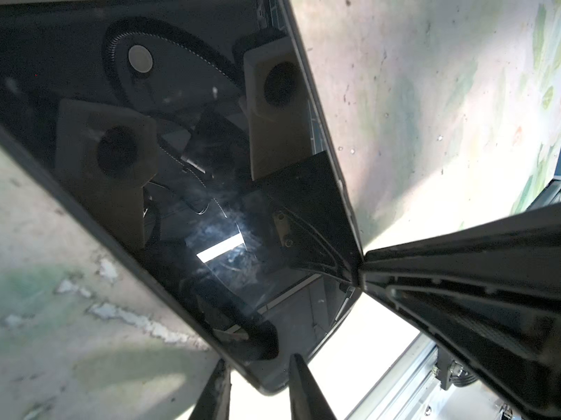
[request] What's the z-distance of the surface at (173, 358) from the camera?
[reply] approximately 2.9 in
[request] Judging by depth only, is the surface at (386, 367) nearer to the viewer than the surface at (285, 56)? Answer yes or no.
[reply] no
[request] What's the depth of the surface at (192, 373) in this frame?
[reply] approximately 3.1 in
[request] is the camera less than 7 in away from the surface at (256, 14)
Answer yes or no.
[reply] yes
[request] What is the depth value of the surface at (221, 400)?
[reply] approximately 2.6 in
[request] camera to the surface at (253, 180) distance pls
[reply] approximately 3.2 in
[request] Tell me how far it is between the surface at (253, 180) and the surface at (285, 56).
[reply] approximately 1.6 in
